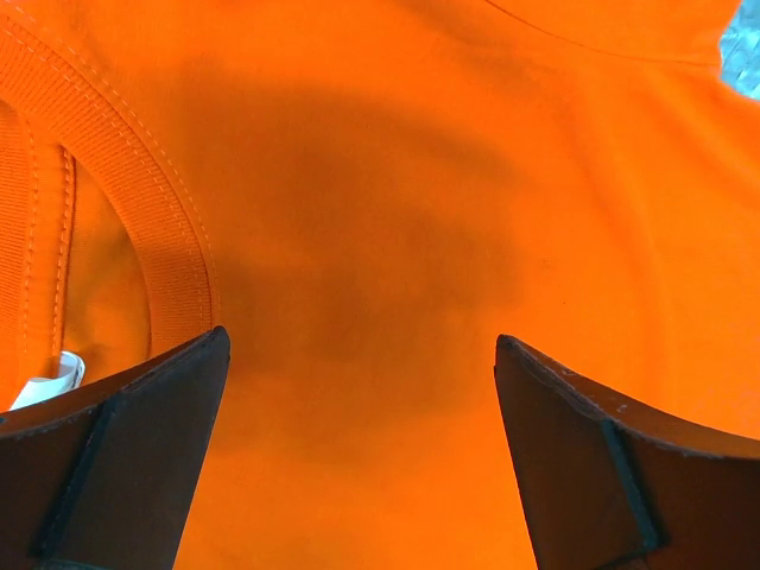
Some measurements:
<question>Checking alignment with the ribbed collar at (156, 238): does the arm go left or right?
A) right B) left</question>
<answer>B</answer>
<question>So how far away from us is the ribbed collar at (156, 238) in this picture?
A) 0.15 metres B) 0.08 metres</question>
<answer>A</answer>
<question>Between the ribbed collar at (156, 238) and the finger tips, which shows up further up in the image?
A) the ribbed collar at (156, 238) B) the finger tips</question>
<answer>A</answer>
